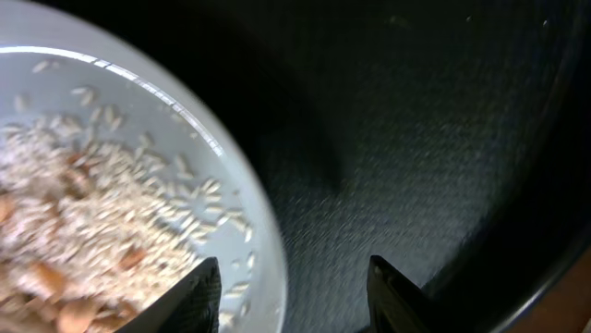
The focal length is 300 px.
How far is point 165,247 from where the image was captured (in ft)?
0.396

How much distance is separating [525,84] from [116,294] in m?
0.177

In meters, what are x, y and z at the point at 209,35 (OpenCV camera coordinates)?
(-0.030, -0.046, 0.104)

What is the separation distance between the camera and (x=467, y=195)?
0.381ft

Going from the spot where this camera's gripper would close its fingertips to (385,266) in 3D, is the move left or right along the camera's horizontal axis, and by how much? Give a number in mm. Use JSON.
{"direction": "right", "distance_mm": 26}

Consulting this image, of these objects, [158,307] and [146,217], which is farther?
[146,217]

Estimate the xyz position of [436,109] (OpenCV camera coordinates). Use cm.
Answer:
(5.1, -2.1, 10.7)

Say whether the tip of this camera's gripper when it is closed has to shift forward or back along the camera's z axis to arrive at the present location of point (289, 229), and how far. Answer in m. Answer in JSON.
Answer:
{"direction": "forward", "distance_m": 0.029}

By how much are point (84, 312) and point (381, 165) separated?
13.8 cm

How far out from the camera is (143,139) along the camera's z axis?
0.111 m

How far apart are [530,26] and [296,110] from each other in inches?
3.22

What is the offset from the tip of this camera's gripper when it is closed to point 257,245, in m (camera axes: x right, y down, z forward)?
(-0.014, -0.002, 0.025)

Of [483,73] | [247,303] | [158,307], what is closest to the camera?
[158,307]

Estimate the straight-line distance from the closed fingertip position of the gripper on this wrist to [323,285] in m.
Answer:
0.044

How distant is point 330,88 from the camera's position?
0.352ft

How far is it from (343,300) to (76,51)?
14.4 cm

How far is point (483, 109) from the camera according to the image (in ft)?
0.348

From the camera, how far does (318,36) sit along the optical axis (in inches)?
4.04

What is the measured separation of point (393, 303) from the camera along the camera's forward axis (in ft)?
0.233

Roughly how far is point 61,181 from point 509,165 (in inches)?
6.74

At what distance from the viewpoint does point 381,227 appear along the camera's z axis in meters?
0.122

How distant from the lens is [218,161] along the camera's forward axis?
0.112 metres

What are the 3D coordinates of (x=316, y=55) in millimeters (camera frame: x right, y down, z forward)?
(7, -39, 104)

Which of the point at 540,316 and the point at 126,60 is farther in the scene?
the point at 540,316

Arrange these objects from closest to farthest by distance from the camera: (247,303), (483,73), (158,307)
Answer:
(158,307) < (483,73) < (247,303)

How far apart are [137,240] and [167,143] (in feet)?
0.139

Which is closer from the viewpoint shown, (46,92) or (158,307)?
(158,307)
